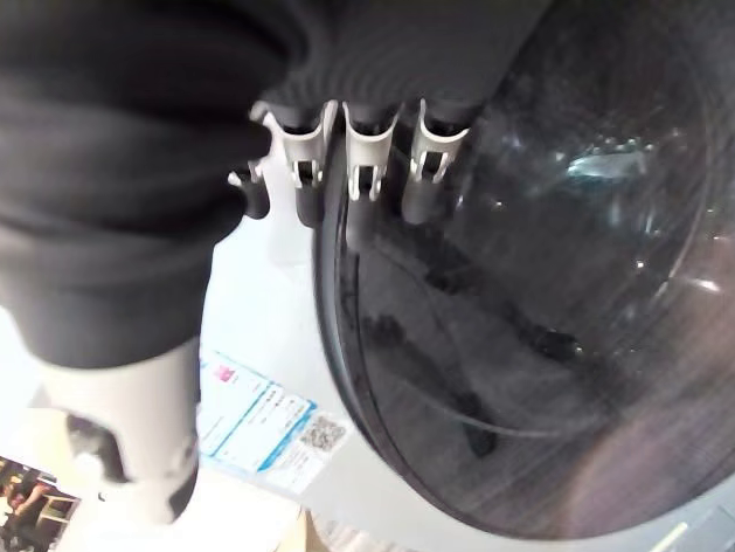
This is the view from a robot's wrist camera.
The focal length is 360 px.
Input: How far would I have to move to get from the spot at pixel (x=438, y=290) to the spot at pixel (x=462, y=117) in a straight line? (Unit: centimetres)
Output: roughly 11.8 cm
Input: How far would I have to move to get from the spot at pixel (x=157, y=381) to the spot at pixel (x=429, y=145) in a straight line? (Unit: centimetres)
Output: roughly 9.8 cm
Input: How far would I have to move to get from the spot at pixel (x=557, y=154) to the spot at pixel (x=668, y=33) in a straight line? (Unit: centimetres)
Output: roughly 8.8 cm
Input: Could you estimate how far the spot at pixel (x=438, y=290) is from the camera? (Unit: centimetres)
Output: roughly 20.7 cm
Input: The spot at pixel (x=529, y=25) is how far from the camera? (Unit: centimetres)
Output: roughly 6.9 cm
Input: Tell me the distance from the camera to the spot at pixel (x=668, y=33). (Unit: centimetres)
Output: roughly 20.8 cm
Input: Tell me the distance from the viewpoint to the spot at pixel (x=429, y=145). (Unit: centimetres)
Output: roughly 11.8 cm
